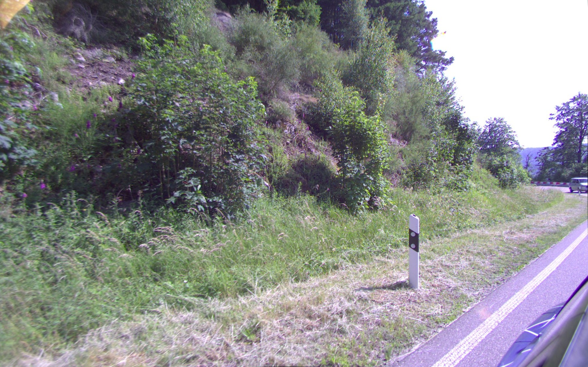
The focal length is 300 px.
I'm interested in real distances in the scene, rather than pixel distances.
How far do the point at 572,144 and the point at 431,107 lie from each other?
78.7 metres

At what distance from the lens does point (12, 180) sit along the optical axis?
4.86 meters

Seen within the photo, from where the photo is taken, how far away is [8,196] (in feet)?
14.9

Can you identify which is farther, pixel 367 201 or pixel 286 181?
pixel 367 201

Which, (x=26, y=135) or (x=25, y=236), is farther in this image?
(x=26, y=135)

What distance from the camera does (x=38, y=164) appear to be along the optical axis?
5142 millimetres

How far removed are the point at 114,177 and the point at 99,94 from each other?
8.74 feet

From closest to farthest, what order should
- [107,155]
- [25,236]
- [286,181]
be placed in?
1. [25,236]
2. [107,155]
3. [286,181]

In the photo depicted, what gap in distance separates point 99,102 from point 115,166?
8.84 feet

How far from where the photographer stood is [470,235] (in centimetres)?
797

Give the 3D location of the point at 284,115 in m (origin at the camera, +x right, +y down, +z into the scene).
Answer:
(-0.21, -2.16, 10.61)

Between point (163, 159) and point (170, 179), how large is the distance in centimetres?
37

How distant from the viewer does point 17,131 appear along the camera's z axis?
5.58 meters

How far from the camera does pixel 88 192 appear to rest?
17.1 ft

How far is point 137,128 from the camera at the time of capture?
21.3 feet

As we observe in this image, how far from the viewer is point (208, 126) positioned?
650 cm

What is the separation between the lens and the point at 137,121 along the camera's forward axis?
6.23 m

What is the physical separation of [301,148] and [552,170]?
89.0m

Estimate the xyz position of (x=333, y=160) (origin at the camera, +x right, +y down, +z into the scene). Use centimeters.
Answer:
(156, -67, 1086)

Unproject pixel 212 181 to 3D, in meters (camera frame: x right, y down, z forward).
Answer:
(-1.67, 0.02, 6.49)

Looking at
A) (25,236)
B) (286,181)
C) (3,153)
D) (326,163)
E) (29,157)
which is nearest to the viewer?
(25,236)

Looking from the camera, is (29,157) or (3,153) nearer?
(3,153)

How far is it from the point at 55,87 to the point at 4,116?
1.43m
